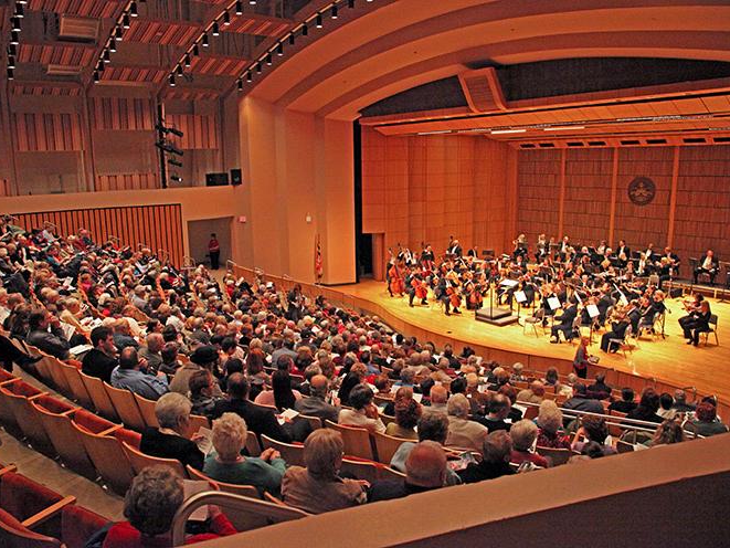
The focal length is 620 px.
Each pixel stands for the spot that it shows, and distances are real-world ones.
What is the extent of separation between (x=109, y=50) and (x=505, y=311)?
8.98 meters

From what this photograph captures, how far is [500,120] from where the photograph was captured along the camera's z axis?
13316mm

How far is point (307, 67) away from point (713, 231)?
996cm

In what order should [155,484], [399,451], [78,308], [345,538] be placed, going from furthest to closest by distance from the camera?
1. [78,308]
2. [399,451]
3. [155,484]
4. [345,538]

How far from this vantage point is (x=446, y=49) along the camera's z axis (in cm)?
1163

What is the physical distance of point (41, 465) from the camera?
3232 mm

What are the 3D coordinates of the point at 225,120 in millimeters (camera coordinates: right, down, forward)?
(-3584, -3939, 15905)

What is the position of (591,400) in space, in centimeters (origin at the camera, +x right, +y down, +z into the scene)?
(191, 107, 525)

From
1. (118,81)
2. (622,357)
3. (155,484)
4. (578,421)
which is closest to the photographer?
(155,484)

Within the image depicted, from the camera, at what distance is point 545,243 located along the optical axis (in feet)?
53.0

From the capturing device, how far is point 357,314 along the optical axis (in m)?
12.2

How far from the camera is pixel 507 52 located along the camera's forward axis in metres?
11.2

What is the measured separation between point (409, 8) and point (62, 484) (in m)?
9.25

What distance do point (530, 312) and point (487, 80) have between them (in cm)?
458

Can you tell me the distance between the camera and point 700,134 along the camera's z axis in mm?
13303

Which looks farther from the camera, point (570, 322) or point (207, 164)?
point (207, 164)

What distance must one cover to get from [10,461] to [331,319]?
5878 mm

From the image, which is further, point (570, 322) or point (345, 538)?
point (570, 322)

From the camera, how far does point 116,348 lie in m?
4.53

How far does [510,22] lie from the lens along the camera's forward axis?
9.93m

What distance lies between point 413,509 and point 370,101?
1414 cm

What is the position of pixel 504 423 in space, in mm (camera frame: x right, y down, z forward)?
(823, 886, 3674)
